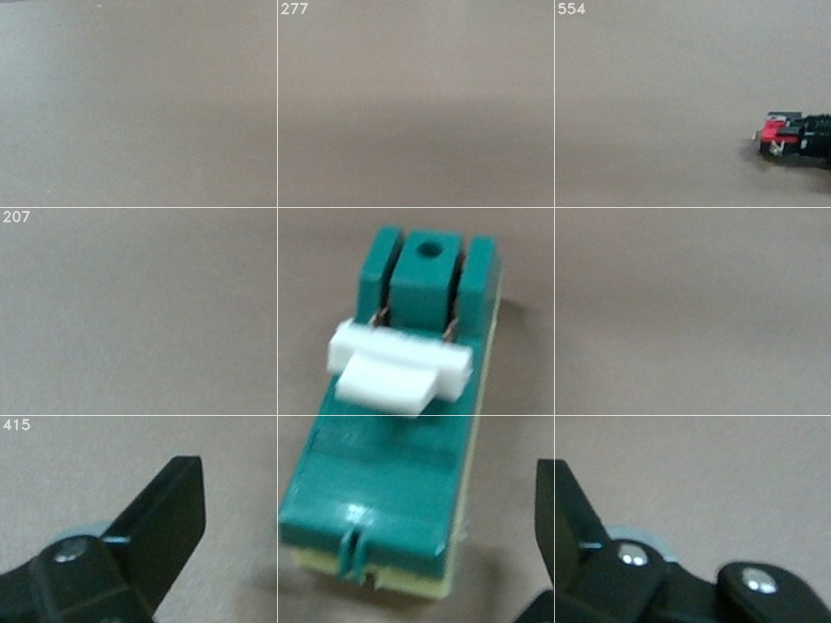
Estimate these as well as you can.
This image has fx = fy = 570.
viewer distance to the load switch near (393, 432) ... 6.2 in
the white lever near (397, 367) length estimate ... 1.5 in
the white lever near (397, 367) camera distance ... 6.2 in
